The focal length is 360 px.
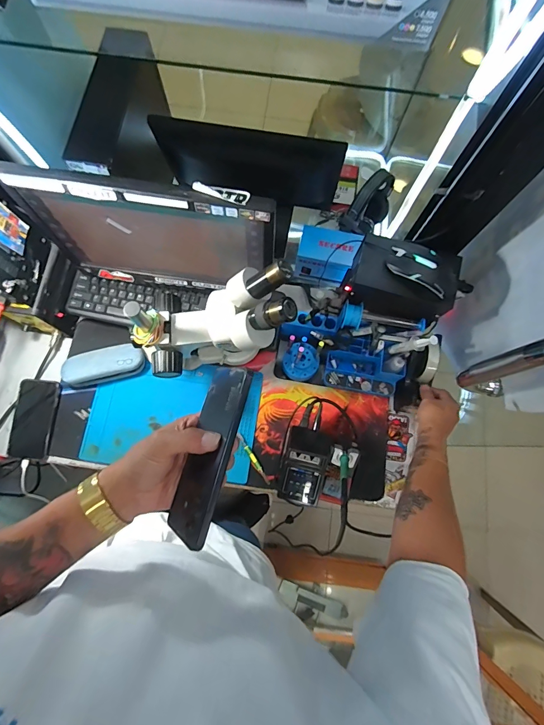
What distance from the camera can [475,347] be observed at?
0.676 metres

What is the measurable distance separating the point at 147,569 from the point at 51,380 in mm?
538

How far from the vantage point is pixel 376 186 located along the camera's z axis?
87.6cm

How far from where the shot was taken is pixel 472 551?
1382mm

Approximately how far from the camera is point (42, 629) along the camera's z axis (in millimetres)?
271

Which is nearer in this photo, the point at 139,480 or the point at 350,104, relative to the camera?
the point at 139,480

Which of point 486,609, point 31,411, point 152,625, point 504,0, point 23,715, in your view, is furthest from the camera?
point 486,609

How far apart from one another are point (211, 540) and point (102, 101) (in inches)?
36.51

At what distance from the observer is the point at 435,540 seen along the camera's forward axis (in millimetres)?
426

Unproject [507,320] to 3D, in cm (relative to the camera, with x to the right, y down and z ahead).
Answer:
(39.1, -7.0, 59.4)

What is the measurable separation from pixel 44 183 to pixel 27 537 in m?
0.429

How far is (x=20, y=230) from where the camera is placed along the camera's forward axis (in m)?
0.591

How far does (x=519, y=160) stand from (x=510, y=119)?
47mm

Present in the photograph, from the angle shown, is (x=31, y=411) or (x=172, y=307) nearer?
(x=172, y=307)

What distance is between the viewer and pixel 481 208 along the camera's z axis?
499mm

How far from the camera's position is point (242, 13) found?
48.3 centimetres

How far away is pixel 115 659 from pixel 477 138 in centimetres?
66.4

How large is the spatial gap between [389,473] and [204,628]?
0.502m

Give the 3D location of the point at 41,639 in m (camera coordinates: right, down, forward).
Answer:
(-0.166, 0.200, 0.258)

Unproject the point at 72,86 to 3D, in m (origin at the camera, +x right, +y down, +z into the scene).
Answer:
(-0.473, -0.656, 0.849)

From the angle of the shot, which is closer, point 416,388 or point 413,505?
point 413,505

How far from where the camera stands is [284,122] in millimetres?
1811

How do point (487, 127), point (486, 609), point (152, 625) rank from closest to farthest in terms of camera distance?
point (152, 625) < point (487, 127) < point (486, 609)
